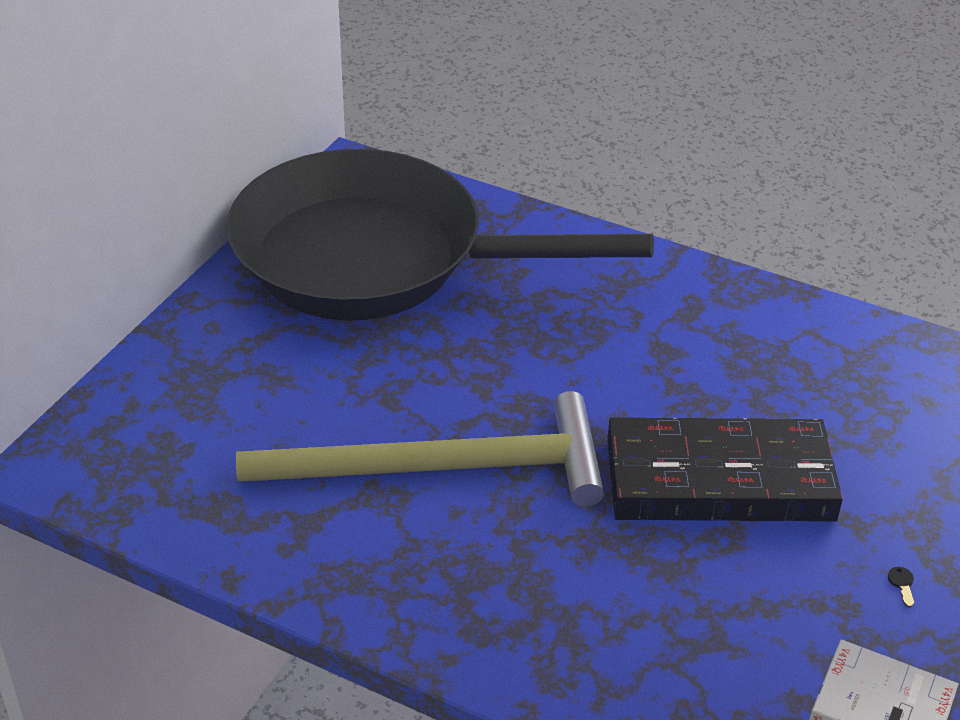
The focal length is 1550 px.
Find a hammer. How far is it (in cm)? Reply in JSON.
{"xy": [446, 455], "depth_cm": 127.5}
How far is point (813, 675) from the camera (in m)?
1.141
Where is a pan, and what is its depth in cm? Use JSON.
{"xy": [377, 233], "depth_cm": 152.8}
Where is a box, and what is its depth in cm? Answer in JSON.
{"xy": [722, 469], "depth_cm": 125.9}
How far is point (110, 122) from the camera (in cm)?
128.7
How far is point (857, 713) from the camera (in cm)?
95.6
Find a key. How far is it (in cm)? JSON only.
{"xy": [902, 583], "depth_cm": 120.5}
